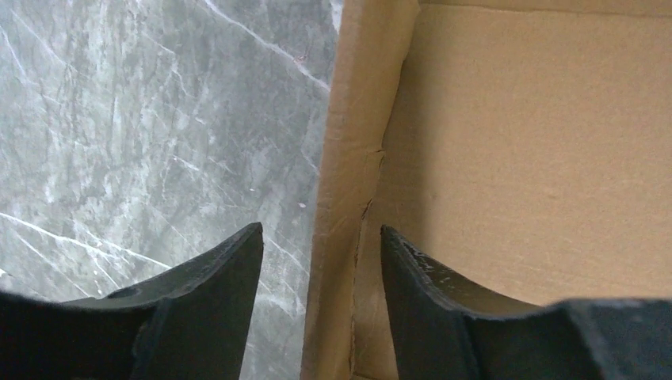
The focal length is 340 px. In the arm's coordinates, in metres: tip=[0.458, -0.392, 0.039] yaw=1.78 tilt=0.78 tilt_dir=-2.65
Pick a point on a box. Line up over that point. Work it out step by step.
Box: at (498, 138)
Where the gripper would land: (332, 223)
Offset right in the image ≈ 0.071 m
Offset up in the image ≈ 0.041 m
Image right, in the arm's axes = (cos(yaw), sin(yaw)) = (cos(1.78), sin(1.78)) = (-0.208, 0.978)
Image up, in the arm's axes = (-sin(yaw), cos(yaw)) = (-0.978, -0.208)
Move = offset right · image right + offset up · image up = 0.071 · (-0.208, 0.978) + 0.041 · (-0.978, -0.208) = (-0.055, 0.061) m
New position = tip + move = (0.458, -0.392) + (-0.055, 0.061) = (0.403, -0.331) m
Length of the move = √((-0.055)² + 0.061²) = 0.082 m
Lined up to begin with (within 0.02 m)? 0.082 ≥ 0.02, so no
